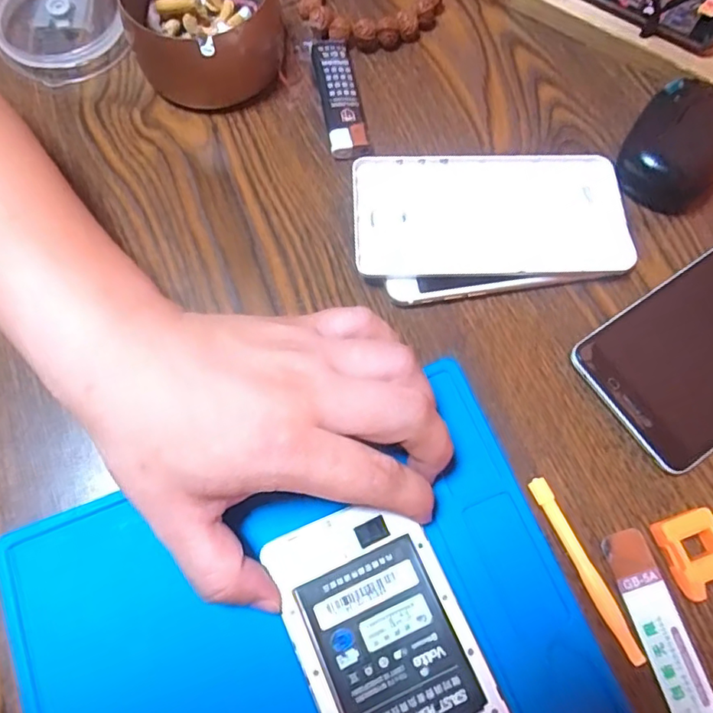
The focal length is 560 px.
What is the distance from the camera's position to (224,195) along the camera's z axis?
12.42 inches

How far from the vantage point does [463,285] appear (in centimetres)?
29.0

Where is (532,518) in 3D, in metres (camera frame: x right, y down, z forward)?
(0.081, 0.075, 0.260)

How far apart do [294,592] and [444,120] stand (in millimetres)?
272

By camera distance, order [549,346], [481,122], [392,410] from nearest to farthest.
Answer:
[392,410] < [549,346] < [481,122]

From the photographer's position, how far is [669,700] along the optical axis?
0.775 feet

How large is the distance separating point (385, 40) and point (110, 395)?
0.893ft

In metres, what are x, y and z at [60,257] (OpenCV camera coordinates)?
(-0.124, -0.042, 0.236)

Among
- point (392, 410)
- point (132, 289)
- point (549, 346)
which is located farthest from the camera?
point (549, 346)

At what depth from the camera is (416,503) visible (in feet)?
0.757

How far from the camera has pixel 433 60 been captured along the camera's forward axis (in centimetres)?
35.4

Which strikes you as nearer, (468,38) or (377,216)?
(377,216)

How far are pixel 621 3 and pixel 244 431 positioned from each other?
1.117ft

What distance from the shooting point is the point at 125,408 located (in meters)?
0.220

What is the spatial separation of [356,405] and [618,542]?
0.141m

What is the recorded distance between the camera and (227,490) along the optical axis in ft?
0.711

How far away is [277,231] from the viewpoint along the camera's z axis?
310 mm

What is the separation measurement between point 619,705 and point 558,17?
15.09 inches

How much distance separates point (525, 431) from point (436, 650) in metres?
0.107

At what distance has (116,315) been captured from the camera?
0.773 ft

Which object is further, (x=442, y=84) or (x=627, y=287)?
(x=442, y=84)

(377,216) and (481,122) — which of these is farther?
(481,122)

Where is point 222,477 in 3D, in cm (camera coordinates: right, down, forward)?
(-5.1, 4.6, 21.2)
